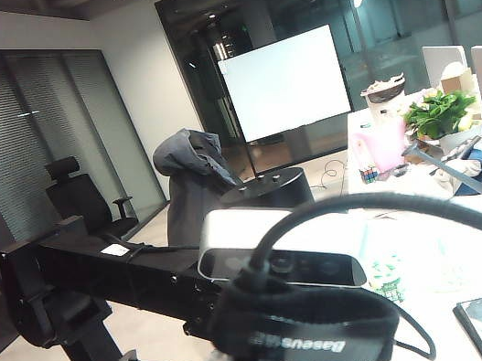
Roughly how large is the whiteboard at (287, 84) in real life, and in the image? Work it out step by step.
Actual span ≈ 117.9 cm
Opposite edges: (233, 103), (339, 67)
Span in pixels = √((339 - 233)² + (103 - 67)²) = 112 px
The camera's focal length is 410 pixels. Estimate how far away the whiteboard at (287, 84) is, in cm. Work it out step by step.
Distance from the camera = focal length · actual span / span in pixels = 410 · 117.9 / 112 = 431.6 cm
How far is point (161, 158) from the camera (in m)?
1.65
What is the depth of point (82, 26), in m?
5.31
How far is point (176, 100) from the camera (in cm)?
556.0
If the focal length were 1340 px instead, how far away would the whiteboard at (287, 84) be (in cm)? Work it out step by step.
Distance from the camera = focal length · actual span / span in pixels = 1340 · 117.9 / 112 = 1410.6 cm
